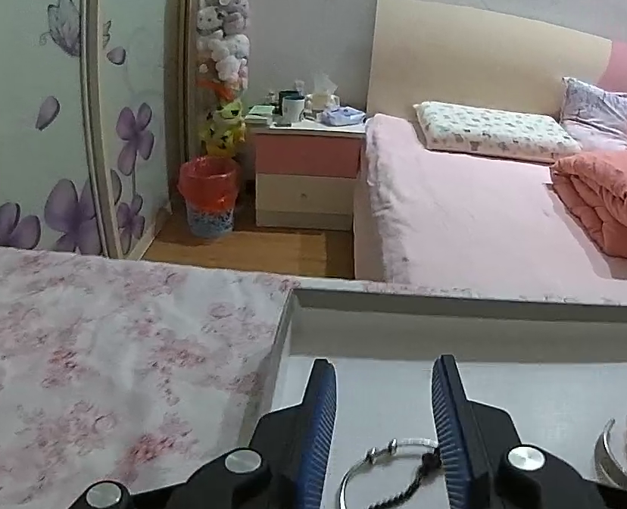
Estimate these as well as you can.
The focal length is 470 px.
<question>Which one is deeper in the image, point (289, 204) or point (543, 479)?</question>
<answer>Point (289, 204).</answer>
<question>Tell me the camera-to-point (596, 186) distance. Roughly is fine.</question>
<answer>Approx. 4 feet.</answer>
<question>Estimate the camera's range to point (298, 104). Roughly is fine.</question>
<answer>Approx. 6 feet.</answer>
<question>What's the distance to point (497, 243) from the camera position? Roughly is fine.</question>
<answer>Approx. 4 feet.</answer>
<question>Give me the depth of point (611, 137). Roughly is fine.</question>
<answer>Approx. 6 feet.</answer>
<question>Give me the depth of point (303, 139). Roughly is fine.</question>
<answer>Approx. 6 feet.</answer>
